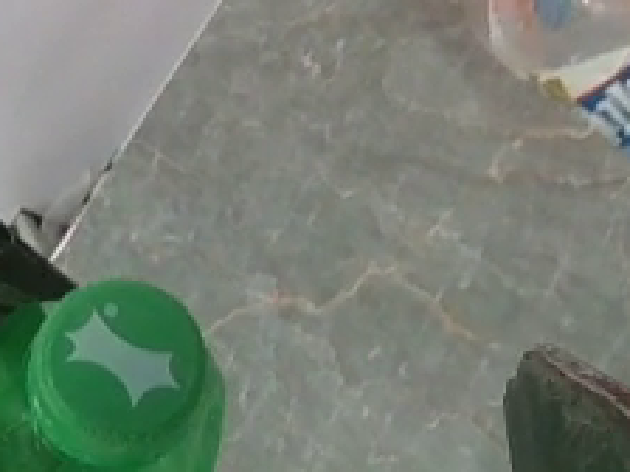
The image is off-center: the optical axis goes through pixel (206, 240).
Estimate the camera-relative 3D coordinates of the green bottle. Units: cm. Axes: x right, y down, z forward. -2.0, 3.4, 18.5
